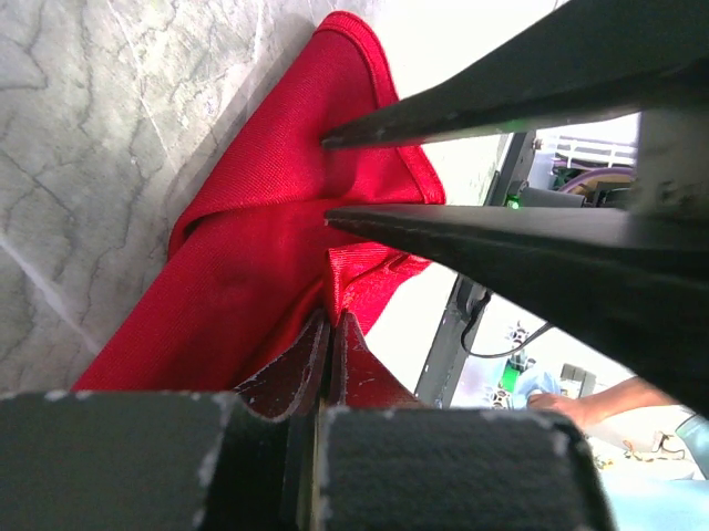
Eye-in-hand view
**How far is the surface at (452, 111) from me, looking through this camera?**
8.1 centimeters

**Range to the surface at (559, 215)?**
10.2 centimeters

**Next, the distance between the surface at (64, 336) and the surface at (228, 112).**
6.0 centimeters

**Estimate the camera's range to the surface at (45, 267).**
7.6 centimeters

